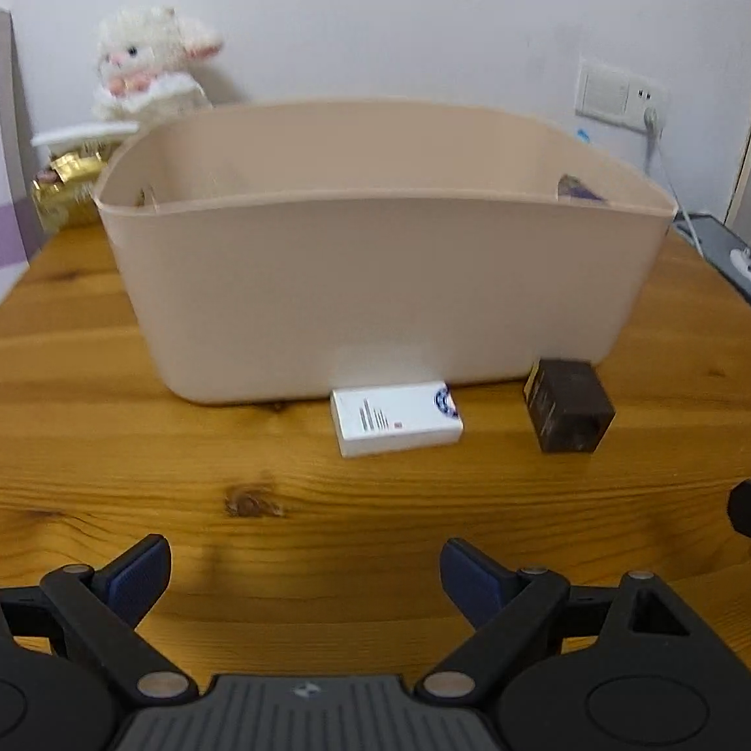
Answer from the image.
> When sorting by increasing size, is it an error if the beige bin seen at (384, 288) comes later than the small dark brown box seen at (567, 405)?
no
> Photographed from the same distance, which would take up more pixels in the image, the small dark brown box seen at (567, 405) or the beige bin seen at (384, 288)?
the beige bin
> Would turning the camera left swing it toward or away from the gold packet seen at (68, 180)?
toward
